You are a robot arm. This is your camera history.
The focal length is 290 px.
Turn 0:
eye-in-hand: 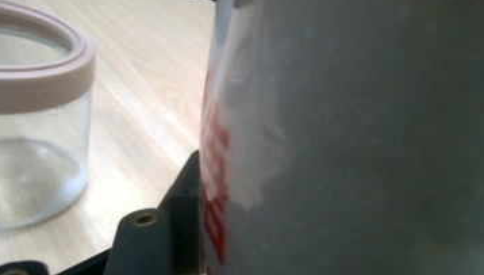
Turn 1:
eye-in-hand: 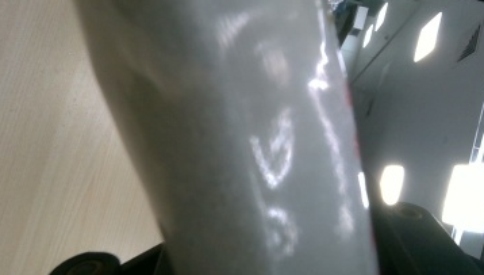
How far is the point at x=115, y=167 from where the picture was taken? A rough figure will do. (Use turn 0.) Depth: 215 mm.
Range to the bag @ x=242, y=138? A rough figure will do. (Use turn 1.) I'd estimate 61 mm.
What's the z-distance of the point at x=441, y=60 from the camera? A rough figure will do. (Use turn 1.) 2356 mm.
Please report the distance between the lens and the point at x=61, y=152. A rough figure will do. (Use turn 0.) Roughly 151 mm from the viewpoint.
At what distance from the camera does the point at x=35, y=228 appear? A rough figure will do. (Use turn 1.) Somewhere near 227 mm.
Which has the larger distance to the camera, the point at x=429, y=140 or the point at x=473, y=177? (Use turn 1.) the point at x=429, y=140
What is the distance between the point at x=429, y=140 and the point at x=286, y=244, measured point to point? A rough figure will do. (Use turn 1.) Around 2770 mm, point to point.
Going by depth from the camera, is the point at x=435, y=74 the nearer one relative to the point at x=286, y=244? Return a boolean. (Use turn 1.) false
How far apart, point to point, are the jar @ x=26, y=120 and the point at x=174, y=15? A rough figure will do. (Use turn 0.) Estimated: 434 mm.
